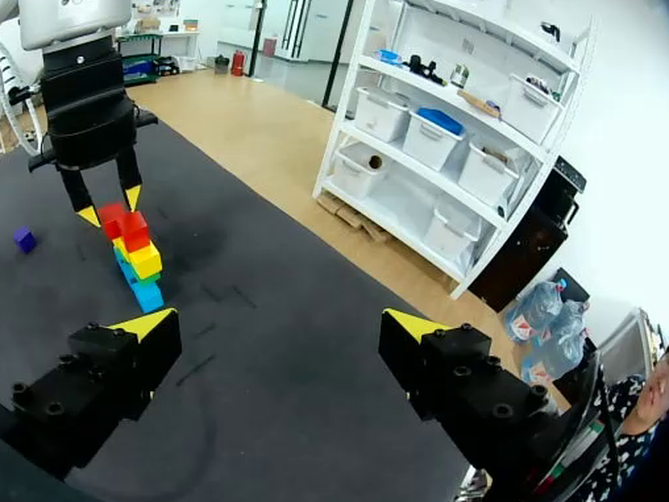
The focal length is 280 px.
depth of the point at 217,96
Around 8.8 feet.
Measured from the camera, is the point at 215,365 farther than the point at 512,198?
No
Quick one: depth of the point at 240,48?
It's about 10.7 feet away.
In three-dimensional space, how far apart are the point at 512,198 and the point at 397,179?
Looks like 2.8 feet.
depth from camera for the point at 293,120
It's roughly 8.7 feet from the lens.
